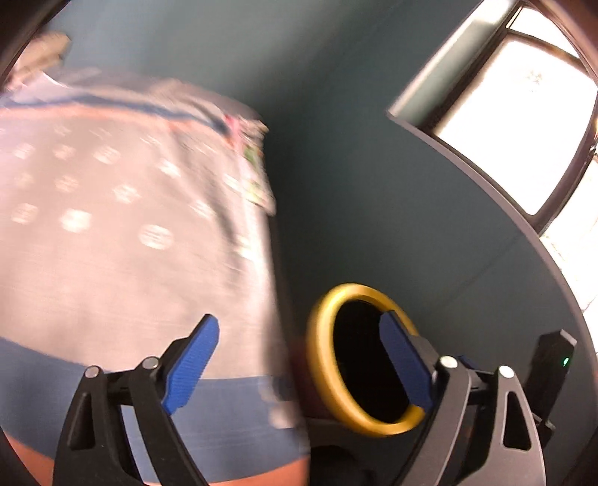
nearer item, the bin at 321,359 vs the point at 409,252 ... The bin at 321,359
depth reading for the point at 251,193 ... 21.3 in
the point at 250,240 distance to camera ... 16.8 in
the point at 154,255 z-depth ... 11.9 in
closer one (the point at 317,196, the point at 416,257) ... The point at 416,257
